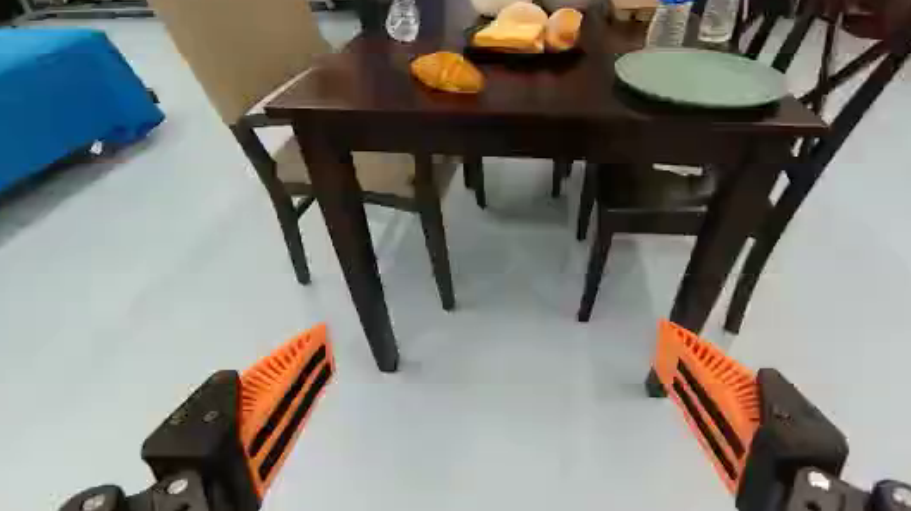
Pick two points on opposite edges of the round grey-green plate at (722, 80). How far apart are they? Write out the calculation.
Physical span ≈ 25.4 cm
Endpoints: (616, 74), (786, 84)
Span in the image = √((786 − 616)² + (84 − 74)²) = 170 px
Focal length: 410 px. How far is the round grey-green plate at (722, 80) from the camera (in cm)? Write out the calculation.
Distance from the camera = focal length × physical span ÷ span in the image = 410 × 25.4 ÷ 170 = 61.3 cm
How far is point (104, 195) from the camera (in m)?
1.754
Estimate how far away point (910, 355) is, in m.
1.082
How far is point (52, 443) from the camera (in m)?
0.961
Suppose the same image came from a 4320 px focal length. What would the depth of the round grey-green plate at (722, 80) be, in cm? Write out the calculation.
Distance from the camera = focal length × physical span ÷ span in the image = 4320 × 25.4 ÷ 170 = 645.5 cm
